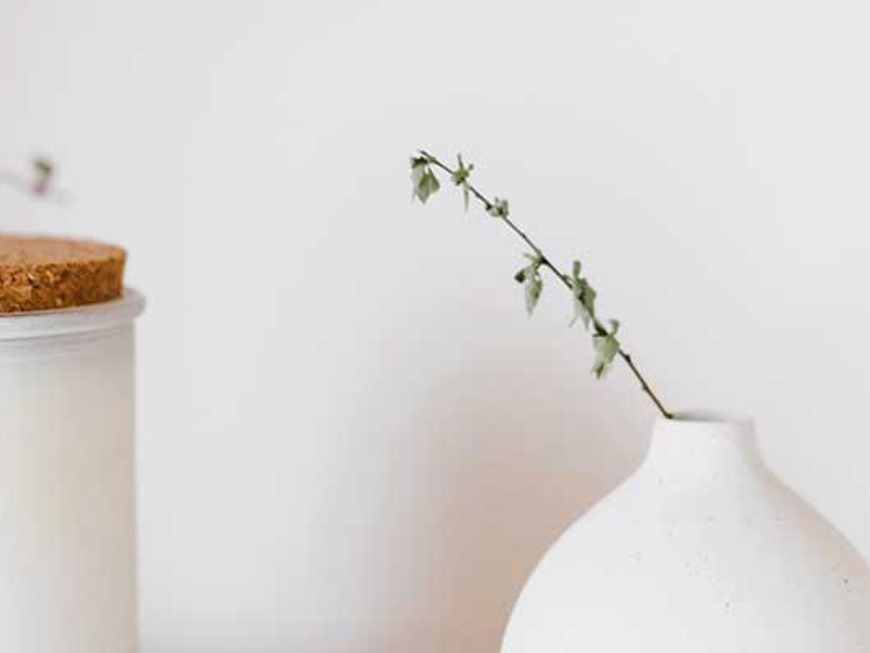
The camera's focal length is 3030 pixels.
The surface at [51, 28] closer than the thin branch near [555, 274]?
no
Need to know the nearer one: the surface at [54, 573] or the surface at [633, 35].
The surface at [54, 573] is closer to the camera.
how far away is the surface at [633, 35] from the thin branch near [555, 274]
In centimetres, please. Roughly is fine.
Around 18 centimetres, point to point.
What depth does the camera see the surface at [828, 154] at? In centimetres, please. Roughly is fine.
It's roughly 87 centimetres from the lens.
